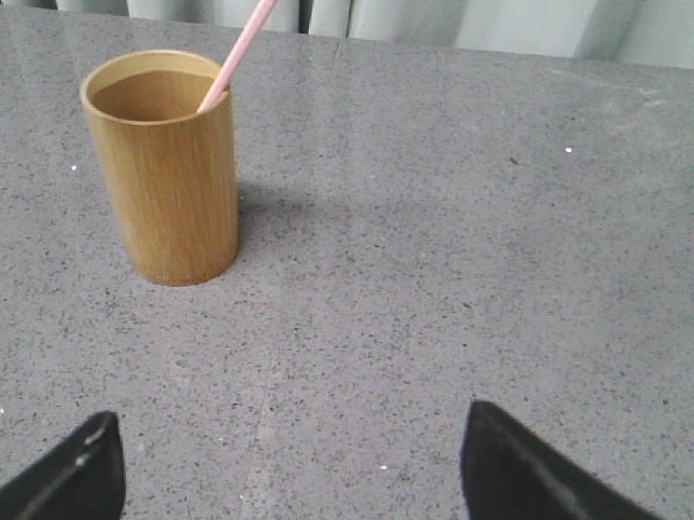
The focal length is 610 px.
the bamboo cylinder depth (from camera) (mm) = 334
the bamboo cylinder maximum length (mm) = 146
object width the bamboo cylinder (mm) = 79
